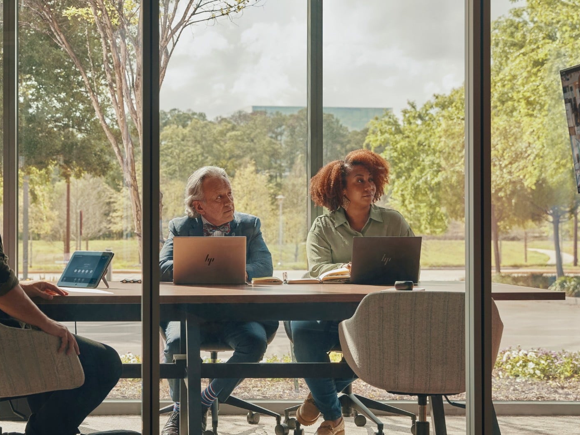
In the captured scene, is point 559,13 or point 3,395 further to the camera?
point 559,13

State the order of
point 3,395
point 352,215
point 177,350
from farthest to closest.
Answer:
1. point 352,215
2. point 177,350
3. point 3,395

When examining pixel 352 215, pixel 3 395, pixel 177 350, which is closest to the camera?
pixel 3 395

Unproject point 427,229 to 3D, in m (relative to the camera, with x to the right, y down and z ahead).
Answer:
(0.63, 0.05, 3.04)

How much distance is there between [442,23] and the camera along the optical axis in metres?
3.01

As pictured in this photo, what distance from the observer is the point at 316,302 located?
2.63 m

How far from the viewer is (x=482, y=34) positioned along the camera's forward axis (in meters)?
2.28

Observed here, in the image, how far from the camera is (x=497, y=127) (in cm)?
242

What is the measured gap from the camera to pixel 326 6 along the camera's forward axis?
3.54 m

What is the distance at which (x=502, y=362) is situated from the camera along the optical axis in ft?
8.17

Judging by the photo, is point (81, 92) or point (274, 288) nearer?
point (81, 92)

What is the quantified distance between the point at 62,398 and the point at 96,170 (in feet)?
2.63

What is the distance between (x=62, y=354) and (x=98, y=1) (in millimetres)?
1207

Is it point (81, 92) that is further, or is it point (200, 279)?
point (200, 279)

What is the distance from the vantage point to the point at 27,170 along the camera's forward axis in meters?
2.31

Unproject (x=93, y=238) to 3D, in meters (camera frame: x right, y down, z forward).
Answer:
(-0.68, 0.07, 2.31)

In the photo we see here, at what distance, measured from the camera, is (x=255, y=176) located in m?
3.55

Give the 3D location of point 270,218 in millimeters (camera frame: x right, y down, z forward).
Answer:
(-106, 6, 3538)

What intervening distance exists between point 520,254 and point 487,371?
55 cm

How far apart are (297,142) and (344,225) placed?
1.82 ft

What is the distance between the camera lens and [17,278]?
2227 mm

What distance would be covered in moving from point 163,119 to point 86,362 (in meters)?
0.94

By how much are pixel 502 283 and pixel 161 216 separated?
1.23 metres
